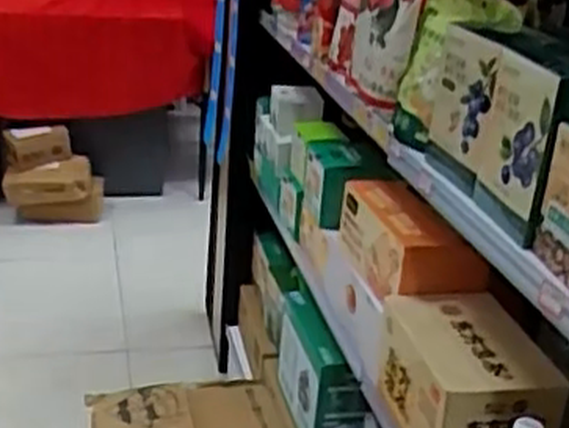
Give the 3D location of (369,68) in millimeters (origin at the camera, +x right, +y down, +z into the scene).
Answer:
(121, -209, 1279)

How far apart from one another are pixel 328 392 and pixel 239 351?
2.435 feet

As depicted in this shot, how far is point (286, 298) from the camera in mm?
1863

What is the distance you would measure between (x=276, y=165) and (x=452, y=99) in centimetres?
79.9

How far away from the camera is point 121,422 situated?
1.404m

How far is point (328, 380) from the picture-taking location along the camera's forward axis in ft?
5.212

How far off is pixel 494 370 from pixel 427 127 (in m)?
0.310

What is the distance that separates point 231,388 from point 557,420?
0.624m

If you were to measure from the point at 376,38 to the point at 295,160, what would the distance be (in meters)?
0.494

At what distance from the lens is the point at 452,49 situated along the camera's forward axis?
40.17 inches

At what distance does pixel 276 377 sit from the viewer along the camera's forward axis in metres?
1.929

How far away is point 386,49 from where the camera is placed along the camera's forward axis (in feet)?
4.045

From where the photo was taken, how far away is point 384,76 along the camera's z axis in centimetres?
124.7

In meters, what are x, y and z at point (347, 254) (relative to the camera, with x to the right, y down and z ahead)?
(0.103, 0.067, 1.457)

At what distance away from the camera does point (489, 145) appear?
94.2 centimetres

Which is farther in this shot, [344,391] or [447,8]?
[344,391]

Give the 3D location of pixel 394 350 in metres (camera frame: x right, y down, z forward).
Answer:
(0.143, 0.178, 1.151)

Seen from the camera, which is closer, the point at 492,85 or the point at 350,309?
the point at 492,85

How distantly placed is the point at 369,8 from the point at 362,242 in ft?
1.115

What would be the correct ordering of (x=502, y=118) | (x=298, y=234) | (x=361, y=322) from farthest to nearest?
(x=298, y=234), (x=361, y=322), (x=502, y=118)

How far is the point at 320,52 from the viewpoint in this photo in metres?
1.536

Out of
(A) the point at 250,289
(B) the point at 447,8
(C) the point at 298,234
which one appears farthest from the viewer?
(A) the point at 250,289

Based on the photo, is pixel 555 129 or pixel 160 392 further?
pixel 160 392
